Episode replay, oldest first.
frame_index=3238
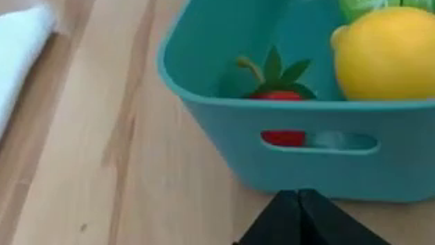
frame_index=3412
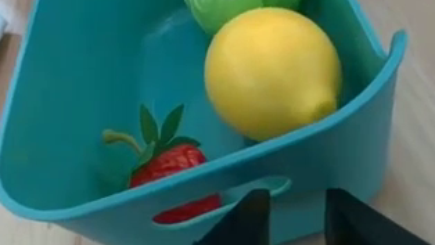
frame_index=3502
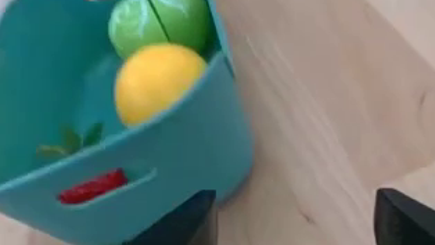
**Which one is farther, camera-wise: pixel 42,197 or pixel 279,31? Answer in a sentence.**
Between pixel 279,31 and pixel 42,197, the one that lies farther from the camera is pixel 279,31.

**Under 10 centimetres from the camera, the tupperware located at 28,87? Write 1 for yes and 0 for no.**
0

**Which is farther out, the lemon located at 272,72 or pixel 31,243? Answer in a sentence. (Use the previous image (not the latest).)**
Of the lemon located at 272,72 and pixel 31,243, the one with the larger depth is pixel 31,243.

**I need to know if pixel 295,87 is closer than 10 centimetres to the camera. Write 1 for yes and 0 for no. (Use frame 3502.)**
0

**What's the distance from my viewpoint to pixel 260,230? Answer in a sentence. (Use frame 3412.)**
From where the picture was taken, pixel 260,230 is about 8.0 centimetres away.

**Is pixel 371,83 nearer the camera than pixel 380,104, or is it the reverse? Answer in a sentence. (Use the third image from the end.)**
Between pixel 371,83 and pixel 380,104, the one that comes first in depth is pixel 380,104.

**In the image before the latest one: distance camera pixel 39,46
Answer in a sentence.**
Seen from the camera, pixel 39,46 lies at a depth of 15.5 centimetres.

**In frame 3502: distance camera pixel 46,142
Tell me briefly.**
The range from the camera to pixel 46,142 is 21.4 centimetres.

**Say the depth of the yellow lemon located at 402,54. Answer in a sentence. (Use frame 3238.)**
In camera coordinates, the yellow lemon located at 402,54 has a depth of 14.7 centimetres.

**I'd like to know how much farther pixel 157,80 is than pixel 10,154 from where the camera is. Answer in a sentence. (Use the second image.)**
Taking pixel 10,154 as the reference, pixel 157,80 is farther away by 8.2 centimetres.

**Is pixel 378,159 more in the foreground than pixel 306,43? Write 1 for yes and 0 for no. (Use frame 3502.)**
1

